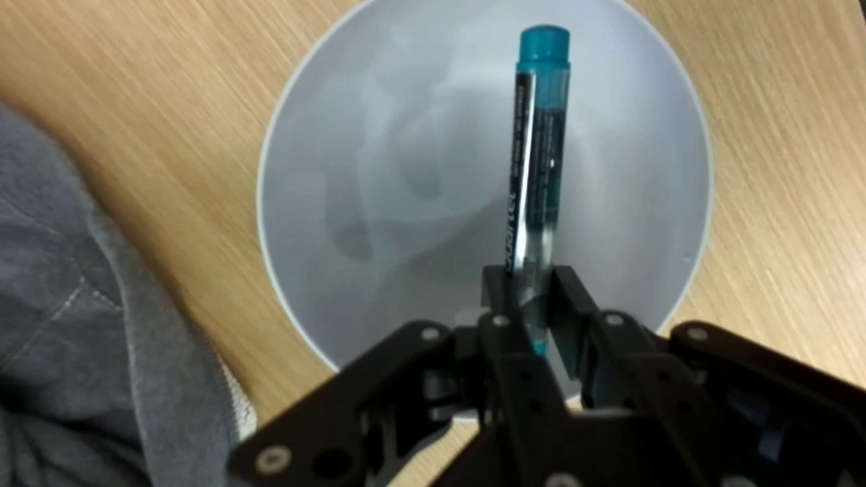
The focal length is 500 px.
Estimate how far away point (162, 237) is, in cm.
23.2
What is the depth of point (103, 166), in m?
0.221
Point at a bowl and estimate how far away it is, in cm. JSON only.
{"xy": [325, 155], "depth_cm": 20.1}
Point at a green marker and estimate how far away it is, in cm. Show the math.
Position in the image: (537, 155)
Edge pixels: (509, 187), (560, 191)
Apparent span = sqrt((560 - 509)^2 + (191 - 187)^2) = 51 px
Actual span ≈ 1.5 cm
Depth = focal length * actual span / apparent span = 500 * 1.5 / 51 = 14.7 cm
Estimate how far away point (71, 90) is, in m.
0.213
